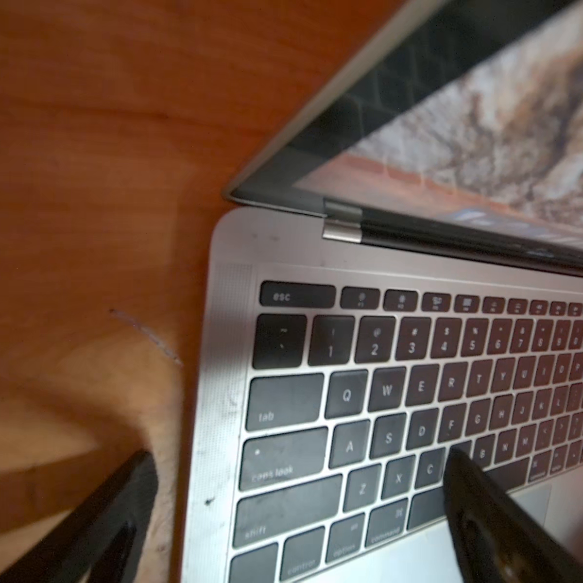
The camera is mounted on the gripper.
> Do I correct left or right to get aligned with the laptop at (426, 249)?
right
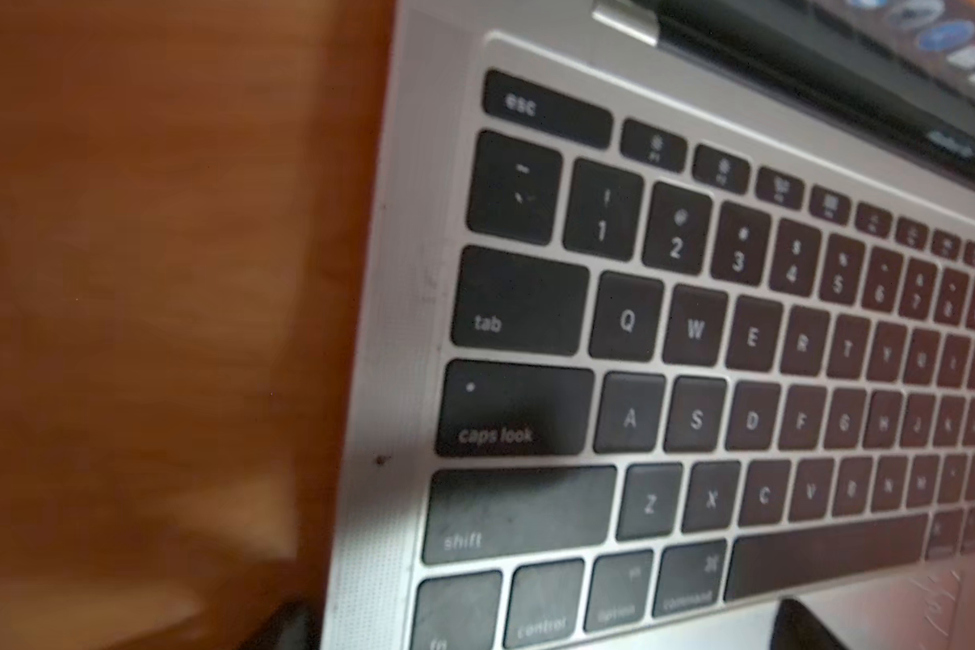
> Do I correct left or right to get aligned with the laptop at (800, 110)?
right
